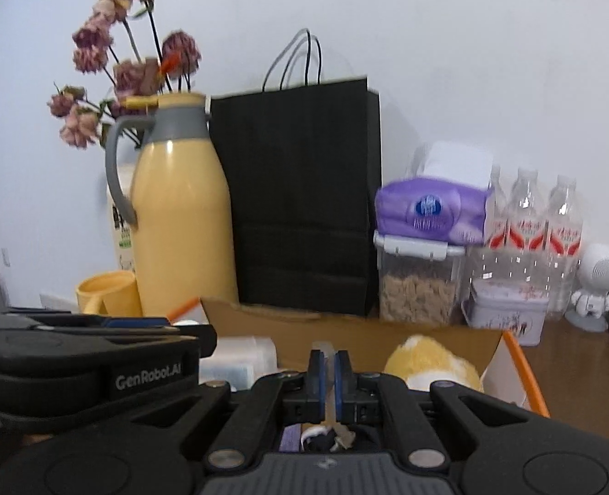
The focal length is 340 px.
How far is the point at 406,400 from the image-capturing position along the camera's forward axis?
77 millimetres

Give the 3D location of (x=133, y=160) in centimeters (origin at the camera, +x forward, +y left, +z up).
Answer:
(69.8, 39.3, 20.6)

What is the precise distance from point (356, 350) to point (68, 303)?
3.413ft

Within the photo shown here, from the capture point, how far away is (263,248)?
498 mm

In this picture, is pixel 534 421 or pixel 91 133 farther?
pixel 91 133

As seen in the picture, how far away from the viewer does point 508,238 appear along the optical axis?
42.6 centimetres

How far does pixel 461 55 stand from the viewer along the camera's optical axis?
0.425m

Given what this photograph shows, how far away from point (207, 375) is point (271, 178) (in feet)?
0.987

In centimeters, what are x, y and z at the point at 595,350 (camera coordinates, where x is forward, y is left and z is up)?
(32.1, -39.4, -13.1)

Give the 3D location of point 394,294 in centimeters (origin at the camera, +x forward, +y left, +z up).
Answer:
(42.0, -11.4, -5.9)

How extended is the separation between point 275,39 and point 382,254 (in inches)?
16.57

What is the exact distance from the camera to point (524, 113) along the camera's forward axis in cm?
41.1

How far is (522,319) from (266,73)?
0.554 meters

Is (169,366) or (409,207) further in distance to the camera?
(409,207)

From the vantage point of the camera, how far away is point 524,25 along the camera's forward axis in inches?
14.50

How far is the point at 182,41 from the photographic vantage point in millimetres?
392

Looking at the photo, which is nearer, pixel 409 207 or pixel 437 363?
pixel 437 363

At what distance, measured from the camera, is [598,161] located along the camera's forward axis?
37.6 cm

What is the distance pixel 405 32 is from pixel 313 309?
455 mm

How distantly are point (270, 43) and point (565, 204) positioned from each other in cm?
54.9

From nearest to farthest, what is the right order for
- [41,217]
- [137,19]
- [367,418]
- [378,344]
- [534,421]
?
[534,421] → [367,418] → [378,344] → [137,19] → [41,217]

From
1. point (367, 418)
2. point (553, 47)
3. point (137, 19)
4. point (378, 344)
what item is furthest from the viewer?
point (137, 19)

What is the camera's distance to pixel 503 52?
0.397 m
